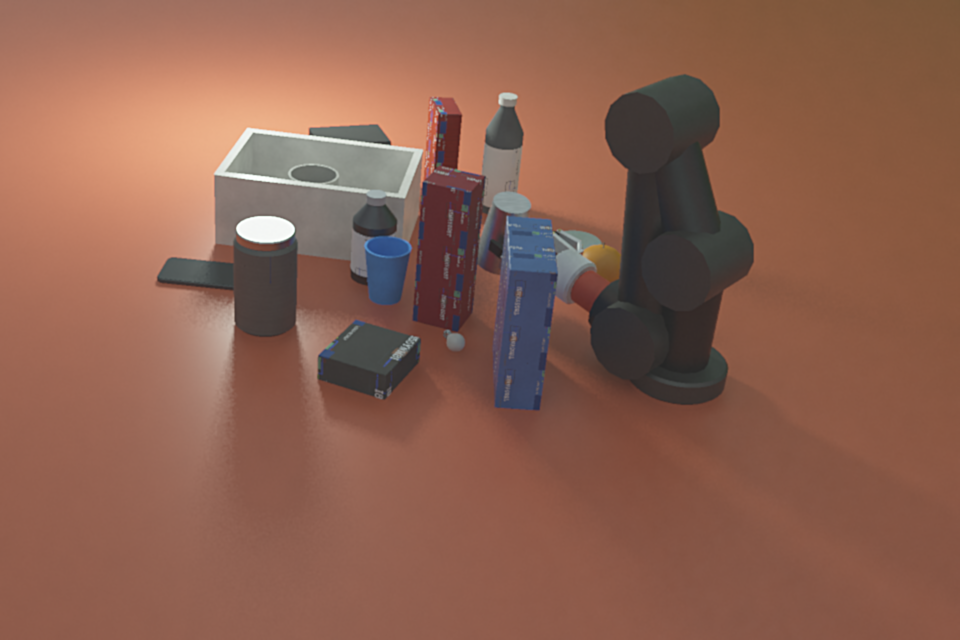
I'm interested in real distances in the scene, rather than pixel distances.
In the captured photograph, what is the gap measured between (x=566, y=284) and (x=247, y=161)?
2.091ft

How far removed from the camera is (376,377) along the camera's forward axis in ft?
5.441

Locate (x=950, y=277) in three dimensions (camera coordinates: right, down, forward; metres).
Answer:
(0.801, -0.072, 2.146)

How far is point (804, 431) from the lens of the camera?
5.561ft

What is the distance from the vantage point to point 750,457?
1.631 metres

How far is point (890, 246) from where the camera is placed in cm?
223.4

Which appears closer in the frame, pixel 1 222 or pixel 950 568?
pixel 950 568

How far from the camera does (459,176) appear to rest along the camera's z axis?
1.773 m

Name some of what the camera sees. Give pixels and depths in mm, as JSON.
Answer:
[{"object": "box", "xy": [442, 134], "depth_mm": 2142}, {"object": "bottle", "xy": [502, 151], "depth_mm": 2137}]

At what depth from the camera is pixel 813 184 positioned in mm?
2452

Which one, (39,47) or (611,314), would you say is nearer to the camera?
(611,314)

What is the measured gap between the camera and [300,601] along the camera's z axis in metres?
1.329

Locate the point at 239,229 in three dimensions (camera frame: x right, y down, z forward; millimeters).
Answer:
(-330, -124, 1731)

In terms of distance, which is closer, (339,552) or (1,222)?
(339,552)

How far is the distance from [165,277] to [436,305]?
1.359 ft

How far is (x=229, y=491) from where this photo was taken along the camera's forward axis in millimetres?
1477

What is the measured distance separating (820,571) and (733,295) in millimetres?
660

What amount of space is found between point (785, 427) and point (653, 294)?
254mm
